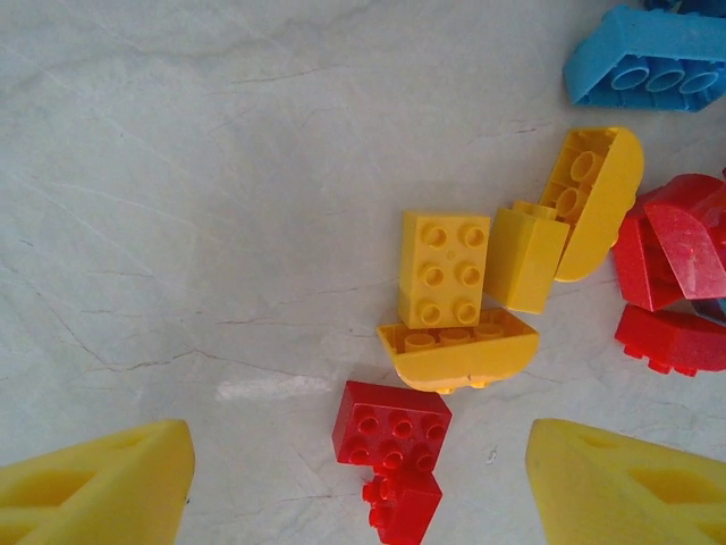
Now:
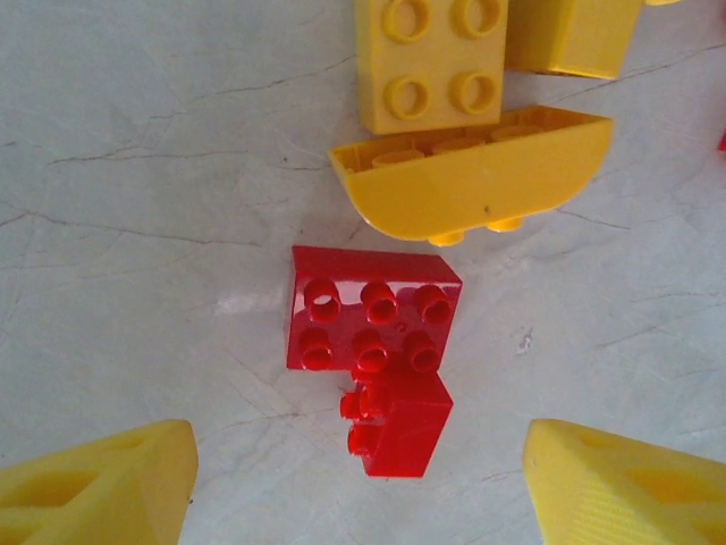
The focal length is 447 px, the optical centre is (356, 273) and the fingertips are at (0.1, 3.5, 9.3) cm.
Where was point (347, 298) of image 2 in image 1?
[380, 419]
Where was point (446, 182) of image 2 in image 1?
[447, 361]
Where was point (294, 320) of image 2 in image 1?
[347, 430]
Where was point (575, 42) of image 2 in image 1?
[519, 295]
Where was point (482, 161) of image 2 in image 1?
[468, 351]
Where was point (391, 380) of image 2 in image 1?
[404, 475]
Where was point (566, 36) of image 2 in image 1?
[515, 292]
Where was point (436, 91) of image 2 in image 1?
[445, 310]
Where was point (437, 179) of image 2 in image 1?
[442, 359]
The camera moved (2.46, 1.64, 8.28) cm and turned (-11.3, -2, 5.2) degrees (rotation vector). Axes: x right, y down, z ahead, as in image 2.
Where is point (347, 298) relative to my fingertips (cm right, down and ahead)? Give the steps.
Match in image 1: (380, 419)
Lens distortion: small
Without the rotation = (380, 419) rotated by (11.3, 2, -5.2) degrees = (403, 323)
Disparity in x = 403 - 347 = 56 px
Pixels from centre = 403 - 356 = 47 px
Depth = (focal length × move right - pixels from centre × move ahead) / disparity = (447 × 2.46 - 47 × 8.28) / 56 = (1099.62 - 389.16) / 56 = 710.46 / 56 = 12.7 cm
Right of the camera = (x - centre x) × depth / focal length = (347 - 356) × 12.7 / 447 = -0.3 cm
Down from the camera = (y - centre y) × depth / focal length = (298 - 273) × 12.7 / 447 = 0.7 cm
From the fingertips = (right, down, depth) - fingertips = (-0.3, 0.7, 12.7) - (0.1, 3.5, 9.3) = (-0.4, -2.8, 3.4) cm
Between the fingers? no
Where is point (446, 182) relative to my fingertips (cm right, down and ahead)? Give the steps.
Match in image 1: (447, 361)
Lens distortion: small
Without the rotation = (447, 361) rotated by (11.3, 2, -5.2) degrees = (465, 263)
Disparity in y = 263 - 182 = 81 px
Pixels from centre = 263 - 273 = -10 px
Depth = (focal length × move down - pixels from centre × move ahead) / disparity = (447 × 1.64 - (-10) × 8.28) / 81 = (733.08 - (-82.8)) / 81 = 815.88 / 81 = 10.1 cm
Right of the camera = (x - centre x) × depth / focal length = (446 - 356) × 10.1 / 447 = 2.0 cm
Down from the camera = (y - centre y) × depth / focal length = (182 - 273) × 10.1 / 447 = -2.1 cm
From the fingertips = (right, down, depth) - fingertips = (2.0, -2.1, 10.1) - (0.1, 3.5, 9.3) = (1.9, -5.6, 0.8) cm
Between the fingers? no
